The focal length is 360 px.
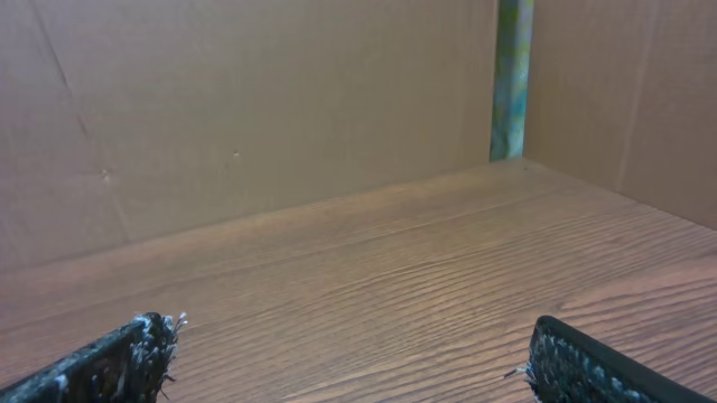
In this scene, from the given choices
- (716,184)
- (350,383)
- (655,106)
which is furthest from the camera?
(655,106)

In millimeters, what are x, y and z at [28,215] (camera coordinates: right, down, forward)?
(-479, 24, 528)

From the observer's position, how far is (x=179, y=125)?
0.544 m

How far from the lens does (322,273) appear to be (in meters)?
0.446

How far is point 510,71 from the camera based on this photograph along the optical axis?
673 millimetres

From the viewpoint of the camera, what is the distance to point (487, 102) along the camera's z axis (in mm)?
680

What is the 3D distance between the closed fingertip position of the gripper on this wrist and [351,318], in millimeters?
289

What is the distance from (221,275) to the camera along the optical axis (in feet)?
1.532

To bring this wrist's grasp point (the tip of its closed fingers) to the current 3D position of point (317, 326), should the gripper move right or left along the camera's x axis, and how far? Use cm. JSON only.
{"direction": "left", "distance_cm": 3.8}

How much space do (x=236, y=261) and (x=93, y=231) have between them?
0.257 m

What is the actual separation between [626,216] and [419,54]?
39.1cm

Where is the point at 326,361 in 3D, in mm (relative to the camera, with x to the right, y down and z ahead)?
(-26, 145, 325)

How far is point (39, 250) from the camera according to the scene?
1.800 ft

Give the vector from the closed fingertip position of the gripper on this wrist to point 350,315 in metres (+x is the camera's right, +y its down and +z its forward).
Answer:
(-0.005, 0.084, 0.279)

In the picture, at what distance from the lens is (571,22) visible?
1.852 feet

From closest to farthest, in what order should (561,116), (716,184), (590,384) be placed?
(590,384)
(716,184)
(561,116)

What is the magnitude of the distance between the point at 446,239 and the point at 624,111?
1.051ft

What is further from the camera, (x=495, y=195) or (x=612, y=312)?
(x=495, y=195)

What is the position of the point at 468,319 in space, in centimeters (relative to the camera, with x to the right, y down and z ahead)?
(11.0, 11.6, 35.0)

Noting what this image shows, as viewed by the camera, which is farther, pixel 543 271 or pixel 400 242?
pixel 400 242

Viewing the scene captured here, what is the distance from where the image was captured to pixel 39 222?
0.536 metres

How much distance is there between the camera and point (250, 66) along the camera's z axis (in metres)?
0.543

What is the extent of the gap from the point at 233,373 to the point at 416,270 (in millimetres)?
222

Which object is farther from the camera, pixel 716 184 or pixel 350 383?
pixel 716 184

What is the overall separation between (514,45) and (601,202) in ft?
1.053

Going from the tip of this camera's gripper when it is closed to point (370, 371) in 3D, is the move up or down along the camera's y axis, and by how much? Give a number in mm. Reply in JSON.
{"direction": "down", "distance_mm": 112}
